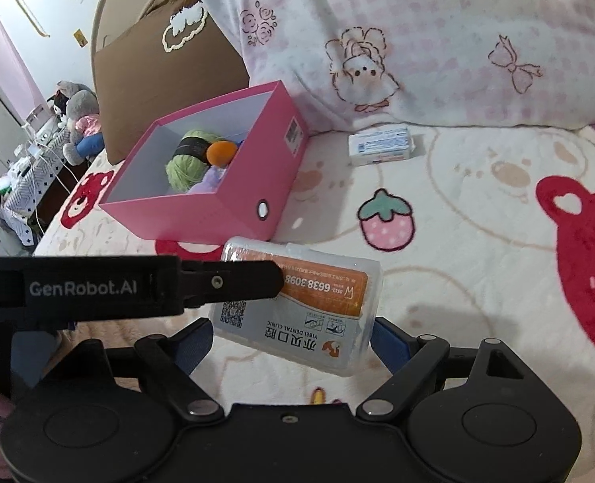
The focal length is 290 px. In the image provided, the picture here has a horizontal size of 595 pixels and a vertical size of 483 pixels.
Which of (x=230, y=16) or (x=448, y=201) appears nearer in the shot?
(x=448, y=201)

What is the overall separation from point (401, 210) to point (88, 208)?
73.3 cm

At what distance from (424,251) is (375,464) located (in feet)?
0.800

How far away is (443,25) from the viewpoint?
0.822 ft

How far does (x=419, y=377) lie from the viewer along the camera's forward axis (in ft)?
0.222

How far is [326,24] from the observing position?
0.312m

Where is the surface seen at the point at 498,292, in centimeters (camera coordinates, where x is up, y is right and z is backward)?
(-4.1, 17.0, -20.8)

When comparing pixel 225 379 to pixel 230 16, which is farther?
pixel 230 16

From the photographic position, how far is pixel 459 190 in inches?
10.77

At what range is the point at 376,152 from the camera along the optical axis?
0.326 metres

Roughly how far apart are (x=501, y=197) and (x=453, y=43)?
0.621 ft

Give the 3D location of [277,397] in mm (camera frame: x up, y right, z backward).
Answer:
(-137, -17, -237)

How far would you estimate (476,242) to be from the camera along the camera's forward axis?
0.786 feet

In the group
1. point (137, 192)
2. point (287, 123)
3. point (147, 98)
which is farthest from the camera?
point (147, 98)

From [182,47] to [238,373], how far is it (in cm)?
57.5

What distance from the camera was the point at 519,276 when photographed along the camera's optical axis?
0.205m

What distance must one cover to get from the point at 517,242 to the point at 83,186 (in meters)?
1.011

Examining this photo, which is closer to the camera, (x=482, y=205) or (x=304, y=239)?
(x=482, y=205)

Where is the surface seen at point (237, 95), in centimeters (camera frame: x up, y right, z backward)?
(20.8, -8.3, -38.0)

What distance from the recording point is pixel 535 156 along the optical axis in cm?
24.8

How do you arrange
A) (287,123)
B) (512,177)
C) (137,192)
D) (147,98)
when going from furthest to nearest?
(147,98)
(137,192)
(287,123)
(512,177)

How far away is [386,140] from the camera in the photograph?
1.068 feet

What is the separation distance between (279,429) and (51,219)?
1.491 metres
